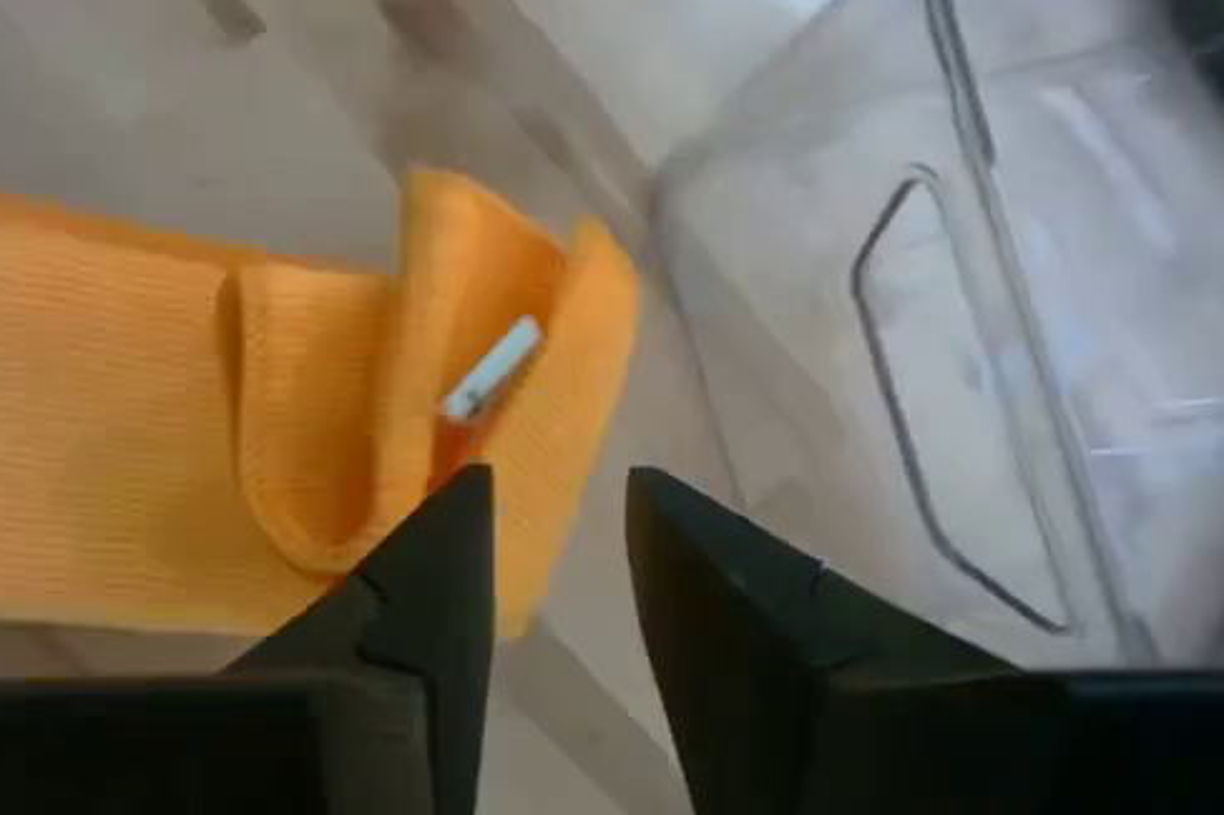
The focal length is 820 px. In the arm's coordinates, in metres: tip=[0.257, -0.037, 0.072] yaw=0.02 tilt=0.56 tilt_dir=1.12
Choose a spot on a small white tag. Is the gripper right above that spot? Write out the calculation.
Small white tag: at (488, 371)
Going straight down, the gripper lands at: (515, 499)
Gap right in the image ~ -0.006 m
Gap up in the image ~ 0.021 m
Image right, in the arm's axes = (cos(yaw), sin(yaw)) = (cos(0.02), sin(0.02)) = (1.000, 0.020)
Image up, in the arm's axes = (-sin(yaw), cos(yaw)) = (-0.020, 1.000)
Move = gap right * image right + gap up * image up = -0.006 * (1.000, 0.020) + 0.021 * (-0.020, 1.000) = (-0.006, 0.021) m
Target = tip + move = (0.257, -0.037) + (-0.006, 0.021) = (0.251, -0.016) m
Distance to move = sqrt((-0.006)**2 + 0.021**2) = 0.022 m
Lined up (within 0.02 m)? 0.022 >= 0.02, so no
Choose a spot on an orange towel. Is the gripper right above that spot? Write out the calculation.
Orange towel: at (8, 418)
Going straight down, the gripper lands at: (515, 499)
Gap right in the image ~ -0.085 m
Gap up in the image ~ 0.014 m
Image right, in the arm's axes = (cos(yaw), sin(yaw)) = (cos(0.02), sin(0.02)) = (1.000, 0.020)
Image up, in the arm's axes = (-sin(yaw), cos(yaw)) = (-0.020, 1.000)
Move = gap right * image right + gap up * image up = -0.085 * (1.000, 0.020) + 0.014 * (-0.020, 1.000) = (-0.085, 0.012) m
Target = tip + move = (0.257, -0.037) + (-0.085, 0.012) = (0.172, -0.025) m
Distance to move = sqrt((-0.085)**2 + 0.012**2) = 0.086 m
Lined up (within 0.02 m)? 0.086 >= 0.02, so no
